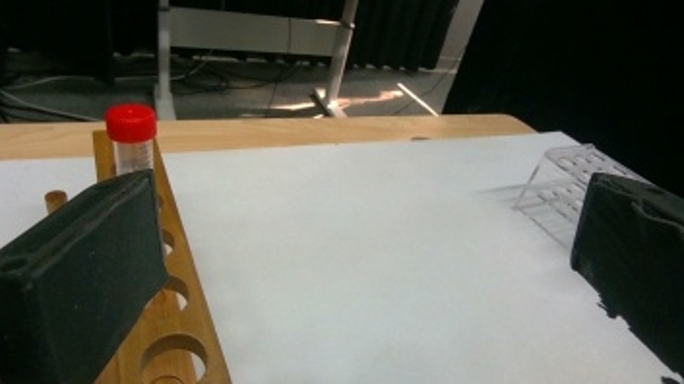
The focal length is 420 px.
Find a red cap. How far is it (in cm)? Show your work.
Pixel: (128, 117)
Endpoints: (107, 123), (155, 123)
Size in the image = 155 - 107 = 48 px
Physical size ≈ 2.0 cm
Distance = focal length × physical size / size in the image = 420 × 2.0 / 48 = 17.5 cm
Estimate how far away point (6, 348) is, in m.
0.057
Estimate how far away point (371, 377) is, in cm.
25.0
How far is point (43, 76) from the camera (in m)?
1.686
